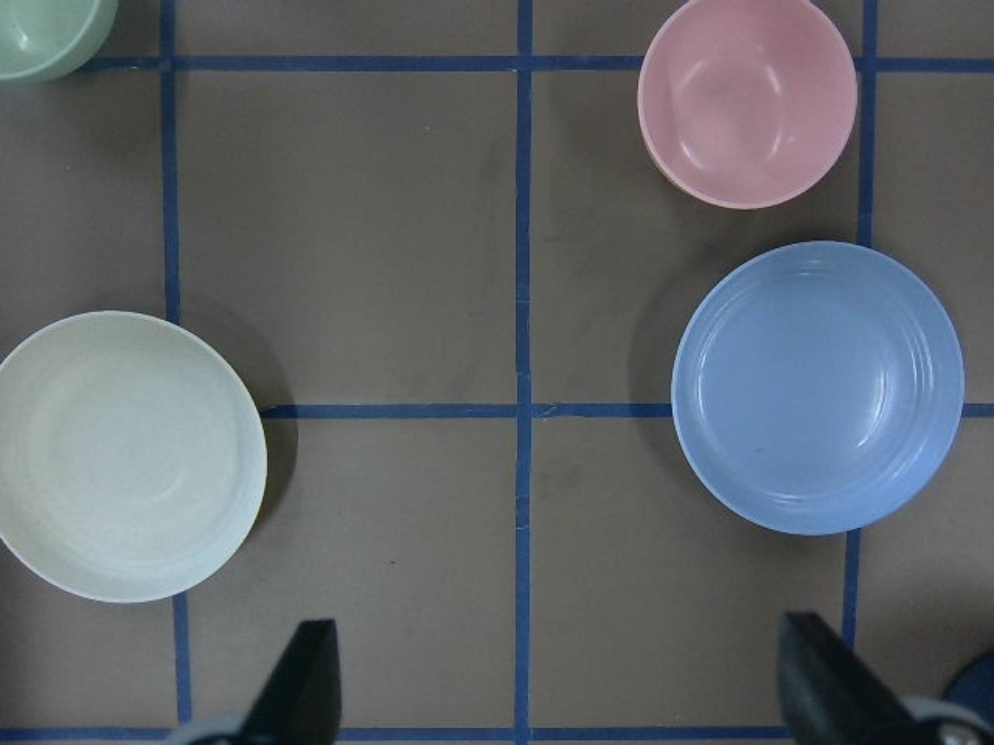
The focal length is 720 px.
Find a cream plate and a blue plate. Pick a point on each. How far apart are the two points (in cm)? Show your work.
Cream plate: at (129, 453), depth ≈ 50.8 cm
Blue plate: at (819, 387), depth ≈ 51.1 cm
Gap across the image ≈ 48.8 cm
Depth gap = 51.1 - 50.8 = 0.3 cm
Straight-line distance = √(gap across the image² + depth gap²) = √(48.8² + 0.3²) = 48.8 cm
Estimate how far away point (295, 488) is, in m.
0.516
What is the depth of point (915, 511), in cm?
52.1
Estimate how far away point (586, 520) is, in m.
0.520
